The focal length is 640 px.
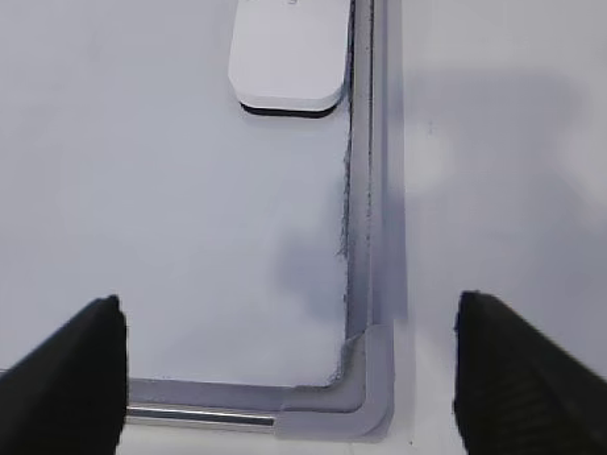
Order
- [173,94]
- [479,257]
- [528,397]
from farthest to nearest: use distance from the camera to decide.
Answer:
[173,94], [479,257], [528,397]

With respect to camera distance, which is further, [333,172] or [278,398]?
[333,172]

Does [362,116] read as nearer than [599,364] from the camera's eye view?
No

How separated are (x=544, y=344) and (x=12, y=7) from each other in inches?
15.49

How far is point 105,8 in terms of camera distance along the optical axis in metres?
0.389

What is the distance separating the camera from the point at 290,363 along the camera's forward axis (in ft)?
0.951

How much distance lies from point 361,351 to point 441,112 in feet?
0.479

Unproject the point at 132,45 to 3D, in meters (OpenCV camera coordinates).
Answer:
(-0.101, -0.107, 0.375)

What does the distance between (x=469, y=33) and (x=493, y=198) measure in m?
0.112

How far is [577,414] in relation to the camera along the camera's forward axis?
81mm

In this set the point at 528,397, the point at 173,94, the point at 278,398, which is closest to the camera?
the point at 528,397

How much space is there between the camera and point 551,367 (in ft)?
0.300

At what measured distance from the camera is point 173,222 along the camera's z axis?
0.324m

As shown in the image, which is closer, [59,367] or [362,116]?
[59,367]

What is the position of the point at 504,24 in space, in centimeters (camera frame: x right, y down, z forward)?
(12.0, -12.1, 38.4)

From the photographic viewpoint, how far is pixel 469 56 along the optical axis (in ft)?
1.226

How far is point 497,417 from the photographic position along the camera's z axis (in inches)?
3.96

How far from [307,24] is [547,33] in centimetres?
14.7

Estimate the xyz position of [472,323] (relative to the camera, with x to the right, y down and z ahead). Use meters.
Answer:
(0.028, 0.016, 0.108)

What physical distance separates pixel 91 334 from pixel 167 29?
1.025ft

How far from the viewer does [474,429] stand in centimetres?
11.1

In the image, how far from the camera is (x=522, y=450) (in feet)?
0.303

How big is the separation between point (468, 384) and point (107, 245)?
241 millimetres
